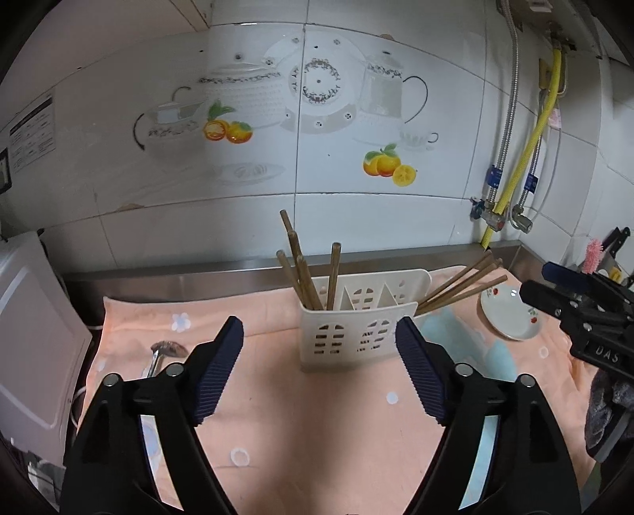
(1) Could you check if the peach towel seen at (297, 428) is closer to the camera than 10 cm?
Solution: no
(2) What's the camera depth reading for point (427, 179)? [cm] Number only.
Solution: 37.8
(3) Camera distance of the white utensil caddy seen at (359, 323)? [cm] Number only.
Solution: 28.9
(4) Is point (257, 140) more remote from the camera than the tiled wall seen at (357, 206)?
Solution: no
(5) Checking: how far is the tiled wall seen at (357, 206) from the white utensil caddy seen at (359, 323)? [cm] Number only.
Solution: 18.5
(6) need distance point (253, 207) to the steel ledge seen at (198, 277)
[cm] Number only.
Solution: 14.2
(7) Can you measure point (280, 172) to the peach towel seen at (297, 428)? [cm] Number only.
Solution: 35.1
